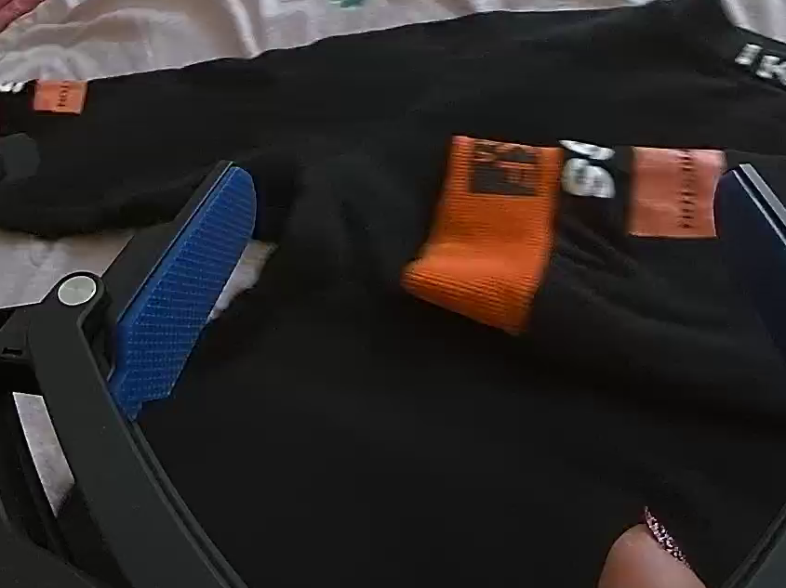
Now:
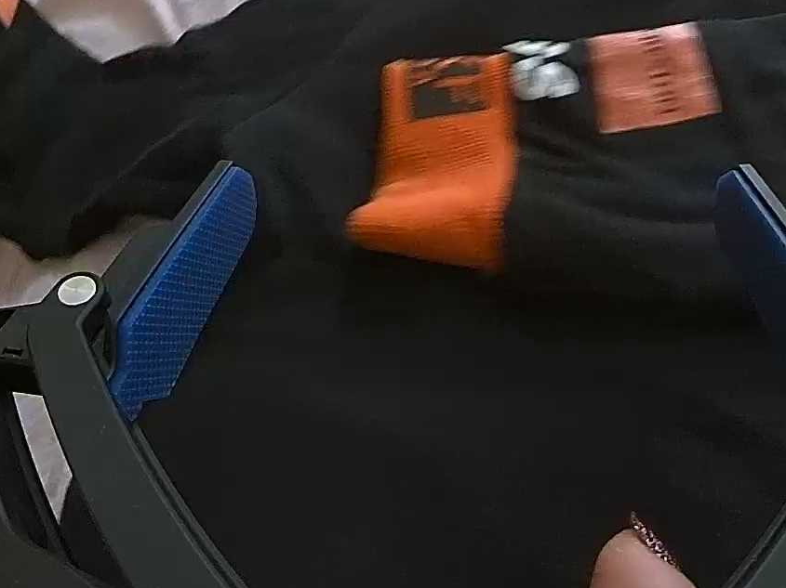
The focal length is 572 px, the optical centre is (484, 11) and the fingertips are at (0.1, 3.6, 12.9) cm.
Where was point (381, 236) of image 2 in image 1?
[431, 290]
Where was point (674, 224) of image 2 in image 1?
[677, 325]
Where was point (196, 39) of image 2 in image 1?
[274, 62]
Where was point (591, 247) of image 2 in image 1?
[601, 334]
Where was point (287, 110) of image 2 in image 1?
[360, 160]
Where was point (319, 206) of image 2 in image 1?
[378, 253]
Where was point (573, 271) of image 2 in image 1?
[583, 349]
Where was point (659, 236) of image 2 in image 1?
[658, 335]
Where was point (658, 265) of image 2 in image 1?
[651, 358]
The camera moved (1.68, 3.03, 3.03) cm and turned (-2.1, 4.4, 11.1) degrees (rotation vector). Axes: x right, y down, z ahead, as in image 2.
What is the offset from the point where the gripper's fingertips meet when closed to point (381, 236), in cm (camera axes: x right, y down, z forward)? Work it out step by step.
Match in image 1: (431, 290)
Lens distortion: too large to triangulate
Estimated depth: about 16.9 cm
Right of the camera: about -3.3 cm
Down from the camera: about 7.1 cm
Offset = (right, down, depth) - fingertips = (-3.3, 7.1, 16.9) - (0.1, 3.6, 12.9) = (-3.4, 3.5, 4.0) cm
Is that point where the fingertips would close? no
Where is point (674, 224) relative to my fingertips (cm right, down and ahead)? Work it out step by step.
Match in image 1: (677, 325)
Lens distortion: too large to triangulate
Estimated depth: about 15.9 cm
Right of the camera: about 5.8 cm
Down from the camera: about 6.5 cm
Offset = (right, down, depth) - fingertips = (5.8, 6.5, 15.9) - (0.1, 3.6, 12.9) = (5.7, 2.9, 3.0) cm
Is that point where the fingertips would close? no
